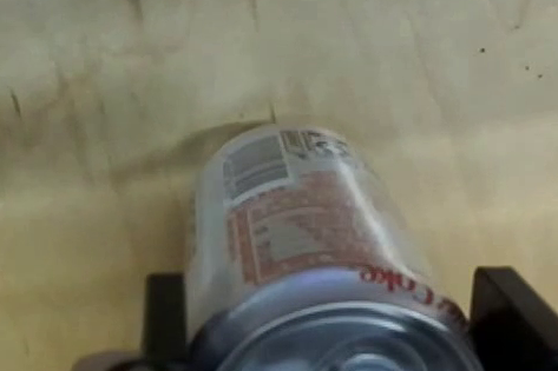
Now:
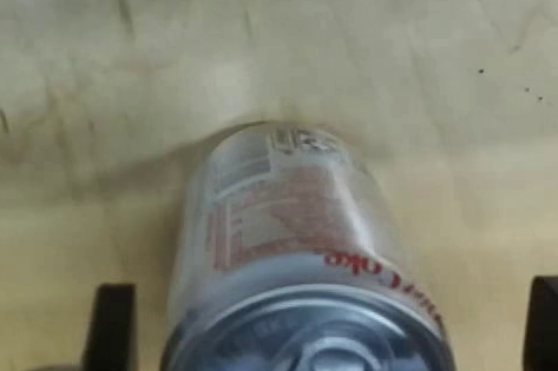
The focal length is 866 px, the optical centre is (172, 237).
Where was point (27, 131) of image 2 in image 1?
[39, 114]
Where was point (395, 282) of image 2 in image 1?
moved
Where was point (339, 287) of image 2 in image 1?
moved
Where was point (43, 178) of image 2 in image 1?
[55, 161]
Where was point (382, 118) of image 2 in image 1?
[386, 98]
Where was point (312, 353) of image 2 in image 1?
moved
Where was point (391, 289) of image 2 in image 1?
moved
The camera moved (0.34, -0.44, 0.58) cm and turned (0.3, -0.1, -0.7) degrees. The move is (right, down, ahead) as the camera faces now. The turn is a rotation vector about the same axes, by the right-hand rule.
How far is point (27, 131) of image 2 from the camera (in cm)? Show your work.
Same point in image 1: (39, 114)
Lens distortion: small
With the camera's turn undone = (39, 114) rotated by (-0.3, 0.1, 0.7) degrees = (42, 117)
Disparity in x = 42 - 27 = 15 px
Pixels from centre = 42 - 172 = -130 px
Depth = (focal length * move right - pixels from centre * move ahead) / disparity = (866 * 0.34 - (-130) * 0.58) / 15 = (294.44 - (-75.4)) / 15 = 369.84 / 15 = 24.7 cm
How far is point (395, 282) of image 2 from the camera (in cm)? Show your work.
Same point in image 1: it moved, so can't triangulate
Estimated depth ≈ 15.6 cm
